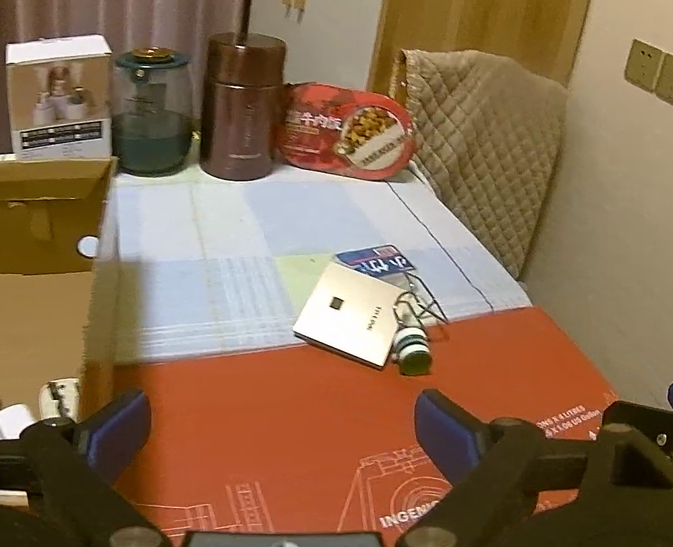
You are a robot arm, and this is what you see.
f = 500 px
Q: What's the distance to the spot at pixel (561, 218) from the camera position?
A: 109.1 centimeters
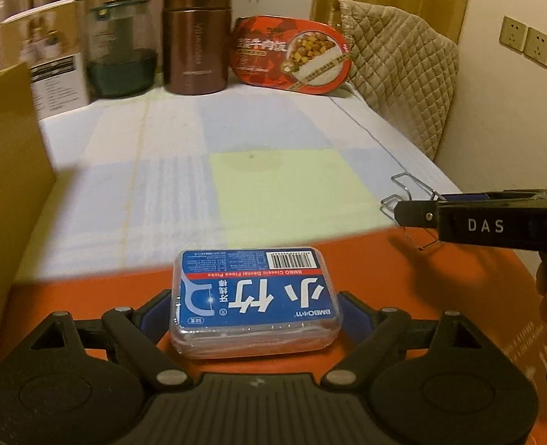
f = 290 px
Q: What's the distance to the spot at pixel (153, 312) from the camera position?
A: 11.0 centimeters
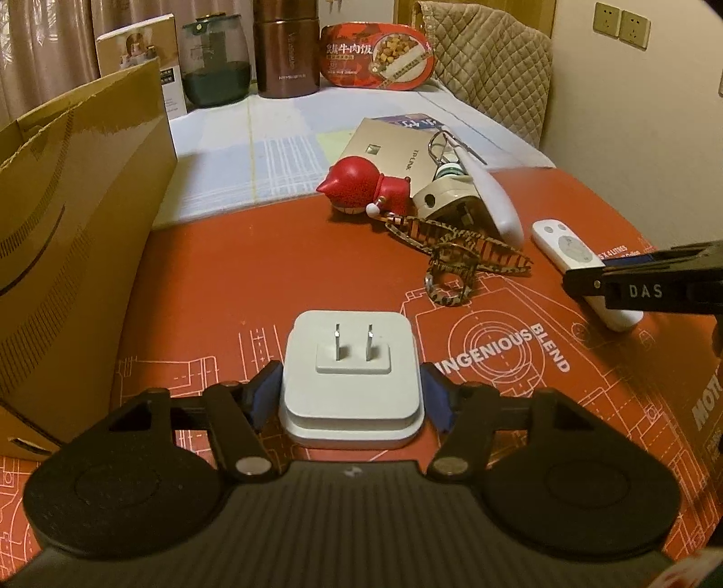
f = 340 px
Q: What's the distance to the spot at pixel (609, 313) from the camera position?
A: 17.5 centimeters
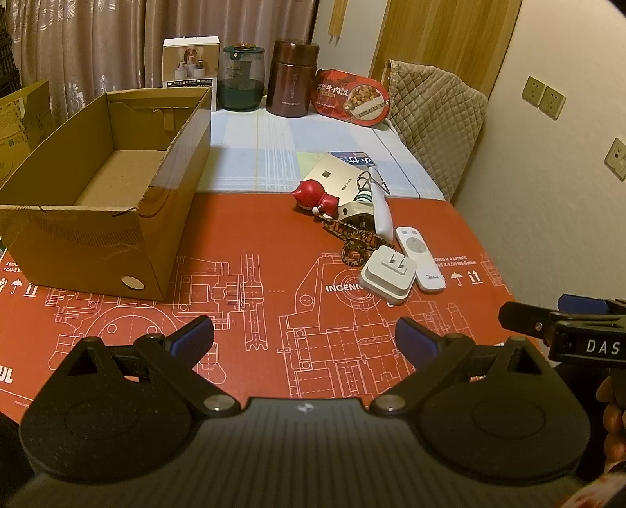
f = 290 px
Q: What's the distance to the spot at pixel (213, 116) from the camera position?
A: 62.8 centimeters
